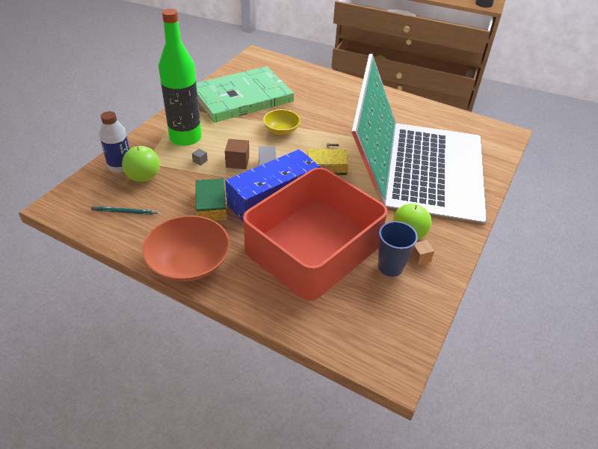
> Depth-wise, which is further back, point (392, 159) or the bowl located at (186, 248)?
Point (392, 159)
> Judging from the image, how far is the sponge located at (330, 159) from the cup located at (394, 255)?
32.9 cm
> Can you tell how much farther the camera is from point (62, 244) than from point (419, 248)?
112.5 cm
